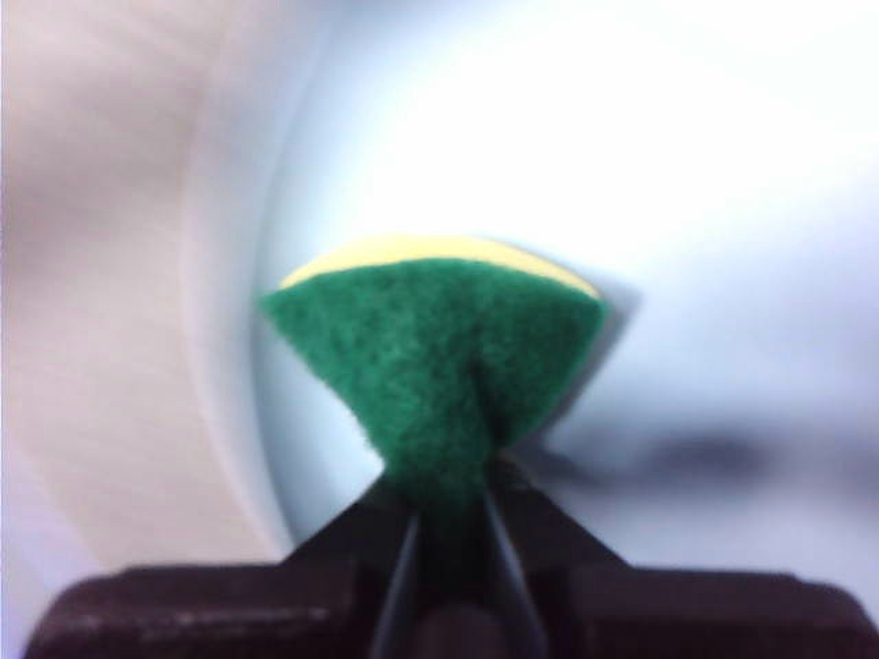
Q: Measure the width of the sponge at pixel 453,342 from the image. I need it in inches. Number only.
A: 2.0
